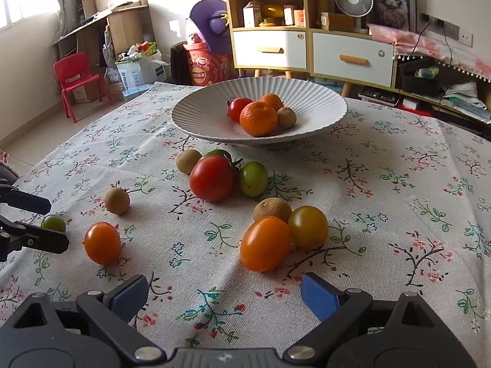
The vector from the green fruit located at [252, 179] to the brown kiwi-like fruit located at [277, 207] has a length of 4 cm.
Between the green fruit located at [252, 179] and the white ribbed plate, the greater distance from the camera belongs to the white ribbed plate.
